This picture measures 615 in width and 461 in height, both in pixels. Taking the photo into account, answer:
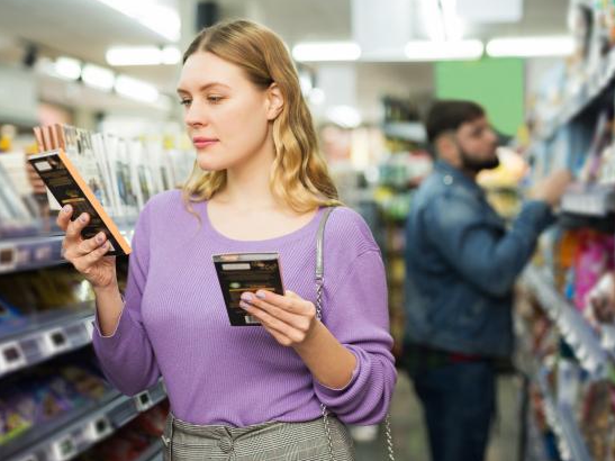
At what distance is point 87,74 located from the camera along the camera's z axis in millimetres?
9469

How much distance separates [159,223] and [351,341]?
430 millimetres

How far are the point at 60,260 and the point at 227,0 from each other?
17.5 feet

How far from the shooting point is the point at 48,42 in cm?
335

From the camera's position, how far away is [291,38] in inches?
381

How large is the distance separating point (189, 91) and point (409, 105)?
25.7 ft

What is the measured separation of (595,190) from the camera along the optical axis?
2771 mm

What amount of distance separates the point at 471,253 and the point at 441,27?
16.1ft

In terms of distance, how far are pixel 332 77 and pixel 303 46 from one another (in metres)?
0.57

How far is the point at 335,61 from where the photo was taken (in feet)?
38.0

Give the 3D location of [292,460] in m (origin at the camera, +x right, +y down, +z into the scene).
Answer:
(-0.03, 0.39, 1.35)

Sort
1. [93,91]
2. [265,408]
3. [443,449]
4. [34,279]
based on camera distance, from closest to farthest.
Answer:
1. [265,408]
2. [34,279]
3. [443,449]
4. [93,91]

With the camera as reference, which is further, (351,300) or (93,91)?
(93,91)

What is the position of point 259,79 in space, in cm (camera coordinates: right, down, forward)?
(-9, -28, 144)

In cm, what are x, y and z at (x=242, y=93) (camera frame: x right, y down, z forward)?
(-12, -25, 142)

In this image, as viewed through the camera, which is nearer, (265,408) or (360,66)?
(265,408)

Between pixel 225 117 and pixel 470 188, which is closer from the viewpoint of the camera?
pixel 225 117

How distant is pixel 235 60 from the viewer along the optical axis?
4.62ft

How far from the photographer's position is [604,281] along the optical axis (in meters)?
2.48

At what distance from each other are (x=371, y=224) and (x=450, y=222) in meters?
3.81

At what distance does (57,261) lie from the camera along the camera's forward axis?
1.81m

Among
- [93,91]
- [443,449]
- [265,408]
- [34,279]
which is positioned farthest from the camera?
[93,91]

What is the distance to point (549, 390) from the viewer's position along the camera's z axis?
368 centimetres
